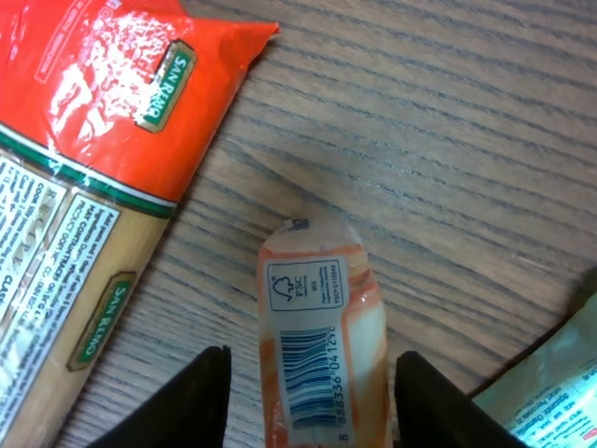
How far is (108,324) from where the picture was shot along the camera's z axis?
0.125 metres

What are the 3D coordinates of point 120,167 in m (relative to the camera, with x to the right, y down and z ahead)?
(-0.047, -0.015, 0.109)

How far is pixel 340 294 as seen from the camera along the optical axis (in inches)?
3.41

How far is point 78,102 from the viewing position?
0.340ft

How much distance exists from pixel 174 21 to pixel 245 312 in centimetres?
9.2

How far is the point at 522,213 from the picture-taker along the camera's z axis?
0.139 metres

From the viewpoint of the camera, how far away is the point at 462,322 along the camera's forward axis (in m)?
0.140

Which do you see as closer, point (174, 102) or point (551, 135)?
point (174, 102)

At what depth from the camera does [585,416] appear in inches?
4.43

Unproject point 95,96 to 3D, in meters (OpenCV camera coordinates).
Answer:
(-0.052, -0.032, 0.104)

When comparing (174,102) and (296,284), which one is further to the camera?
(174,102)

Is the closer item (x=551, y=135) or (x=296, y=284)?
(x=296, y=284)

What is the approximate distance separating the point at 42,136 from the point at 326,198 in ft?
0.273

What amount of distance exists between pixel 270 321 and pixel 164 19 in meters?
0.081

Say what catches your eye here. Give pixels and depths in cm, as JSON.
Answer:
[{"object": "small peach-coloured packet", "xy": [323, 286], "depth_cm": 8.6}]

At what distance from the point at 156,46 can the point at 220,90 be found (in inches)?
0.82

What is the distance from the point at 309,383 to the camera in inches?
3.49

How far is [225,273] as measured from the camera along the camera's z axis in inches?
5.51
